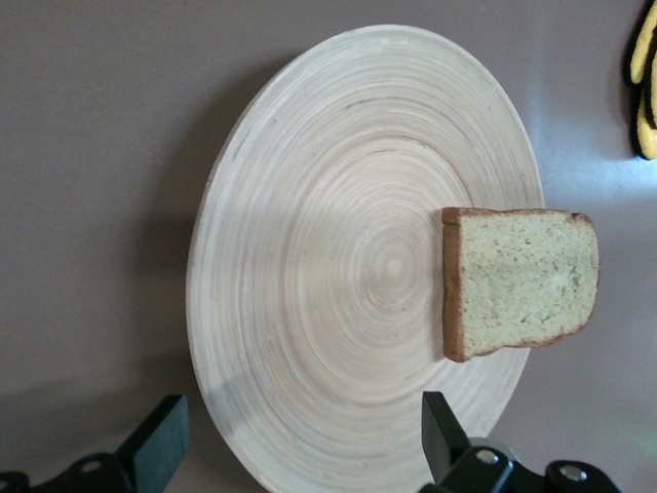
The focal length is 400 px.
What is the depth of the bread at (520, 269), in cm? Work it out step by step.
Actual span ≈ 10.8 cm
Endpoints: (520, 211), (520, 346)
Span in the image = 346 - 211 = 135 px
Distance from the camera = focal length · actual span / span in the image = 400 · 10.8 / 135 = 32.0 cm
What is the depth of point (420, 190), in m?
0.288
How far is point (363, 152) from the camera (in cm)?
25.0
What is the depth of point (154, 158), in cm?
19.7
